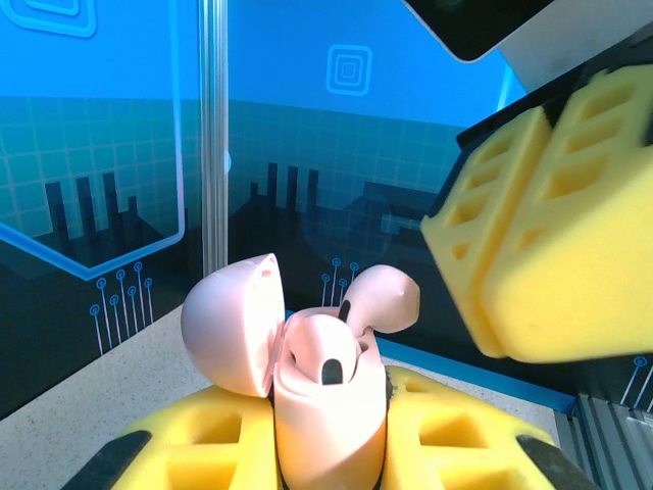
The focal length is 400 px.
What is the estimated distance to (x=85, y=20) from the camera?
51.4 centimetres

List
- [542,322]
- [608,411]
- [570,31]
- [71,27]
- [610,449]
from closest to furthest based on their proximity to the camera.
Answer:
[542,322], [570,31], [71,27], [610,449], [608,411]

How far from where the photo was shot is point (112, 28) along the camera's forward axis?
21.71 inches

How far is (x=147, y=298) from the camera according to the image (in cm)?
72.5

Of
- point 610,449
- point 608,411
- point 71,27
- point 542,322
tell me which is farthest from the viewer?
point 608,411

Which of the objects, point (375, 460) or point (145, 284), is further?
point (145, 284)

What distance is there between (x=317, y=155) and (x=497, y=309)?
0.679 meters

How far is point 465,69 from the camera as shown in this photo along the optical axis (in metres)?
0.586

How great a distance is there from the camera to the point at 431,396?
0.072 meters

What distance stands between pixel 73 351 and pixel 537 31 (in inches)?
27.55

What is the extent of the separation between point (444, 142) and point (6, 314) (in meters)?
0.659

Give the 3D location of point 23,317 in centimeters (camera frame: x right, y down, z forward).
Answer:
(-40.2, 9.8, 52.2)

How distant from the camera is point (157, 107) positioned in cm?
65.3

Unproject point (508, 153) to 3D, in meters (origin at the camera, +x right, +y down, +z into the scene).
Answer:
(0.042, -0.021, 0.092)

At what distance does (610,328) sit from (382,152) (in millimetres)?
638

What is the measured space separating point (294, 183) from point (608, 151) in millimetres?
705

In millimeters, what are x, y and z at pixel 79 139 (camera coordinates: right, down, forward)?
(-340, -144, 541)

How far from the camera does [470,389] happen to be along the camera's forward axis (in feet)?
2.143

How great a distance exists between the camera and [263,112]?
732 millimetres

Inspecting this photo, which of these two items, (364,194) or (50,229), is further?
(364,194)

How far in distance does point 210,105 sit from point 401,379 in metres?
0.754

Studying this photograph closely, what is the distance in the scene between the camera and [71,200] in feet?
1.804

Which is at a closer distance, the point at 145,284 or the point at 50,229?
the point at 50,229
